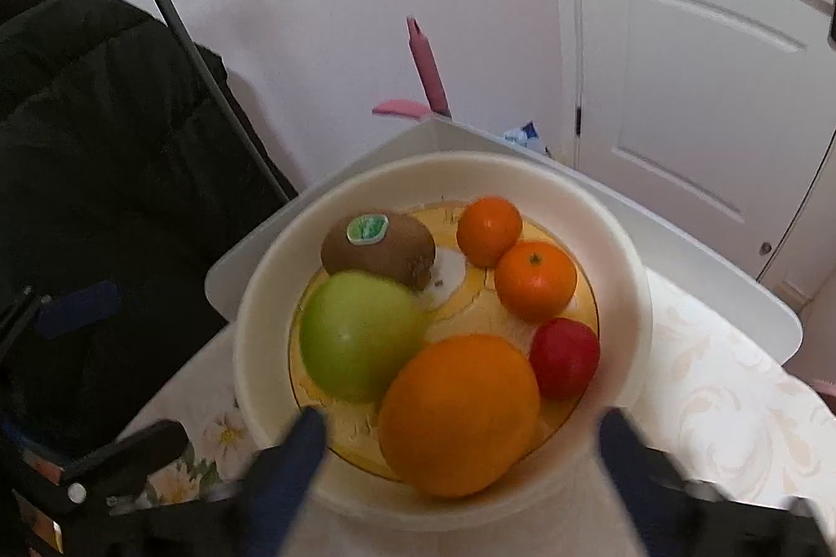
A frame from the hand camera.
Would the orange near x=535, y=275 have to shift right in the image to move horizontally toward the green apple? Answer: no
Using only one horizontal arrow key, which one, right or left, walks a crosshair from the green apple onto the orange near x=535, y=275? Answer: right
